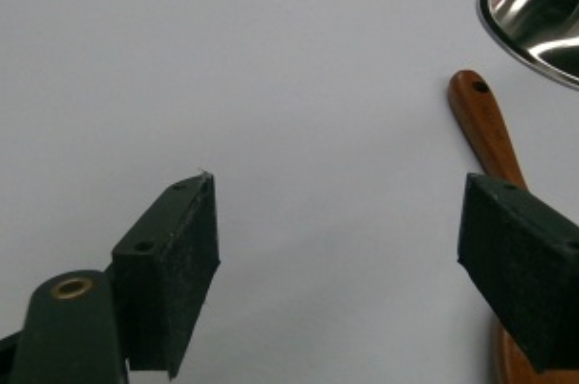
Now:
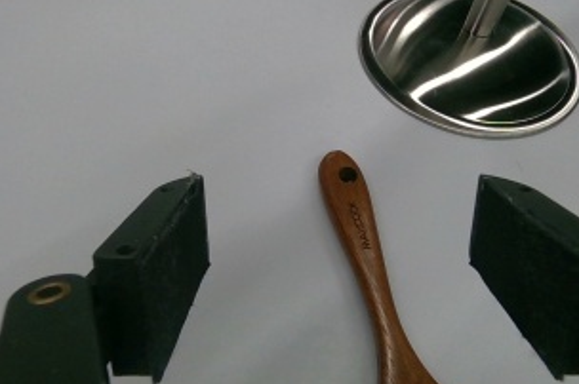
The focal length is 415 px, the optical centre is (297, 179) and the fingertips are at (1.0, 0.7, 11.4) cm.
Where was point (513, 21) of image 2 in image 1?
out of view
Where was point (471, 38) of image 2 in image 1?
out of view
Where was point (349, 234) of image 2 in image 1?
[483, 129]
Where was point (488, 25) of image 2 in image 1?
out of view
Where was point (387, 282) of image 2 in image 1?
[518, 169]
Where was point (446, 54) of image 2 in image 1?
[564, 21]
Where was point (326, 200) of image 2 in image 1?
[457, 105]
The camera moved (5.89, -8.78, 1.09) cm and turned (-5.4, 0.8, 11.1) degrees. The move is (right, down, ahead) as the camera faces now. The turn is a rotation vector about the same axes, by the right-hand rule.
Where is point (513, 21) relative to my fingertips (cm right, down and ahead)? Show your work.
In image 1: out of view, so can't triangulate
Depth by eye ≈ 28.7 cm
Right of the camera ≈ 15.1 cm
Down from the camera ≈ -11.0 cm
From the fingertips = (right, down, depth) − fingertips = (15.1, -11.0, 28.7) − (1.0, 0.7, 11.4) = (14.1, -11.7, 17.3) cm
Is that point where the fingertips would close? no
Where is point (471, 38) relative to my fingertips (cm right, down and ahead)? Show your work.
In image 1: out of view, so can't triangulate
Depth by eye ≈ 27.4 cm
Right of the camera = (x − centre x) × depth / focal length = (471 − 297) × 27.4 / 415 = 11.5 cm
Down from the camera = (y − centre y) × depth / focal length = (38 − 179) × 27.4 / 415 = -9.3 cm
From the fingertips = (right, down, depth) − fingertips = (11.5, -9.3, 27.4) − (1.0, 0.7, 11.4) = (10.5, -10.0, 16.0) cm
Is that point where the fingertips would close? no
